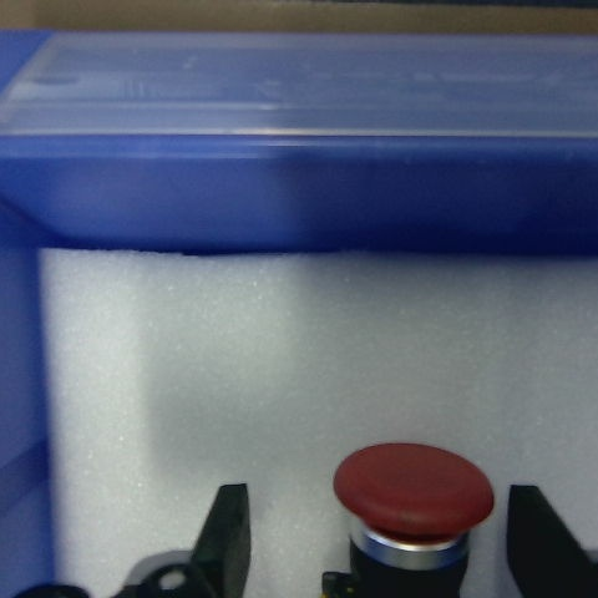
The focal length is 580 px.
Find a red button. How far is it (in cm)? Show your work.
Position in the image: (416, 492)
Opposite edges: (335, 492), (492, 492)
Apparent span = 492 - 335 = 157 px
Real span ≈ 3.7 cm
Distance = focal length × real span / apparent span = 580 × 3.7 / 157 = 13.7 cm
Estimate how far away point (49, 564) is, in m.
0.160
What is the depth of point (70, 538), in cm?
16.1
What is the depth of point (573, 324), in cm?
15.8
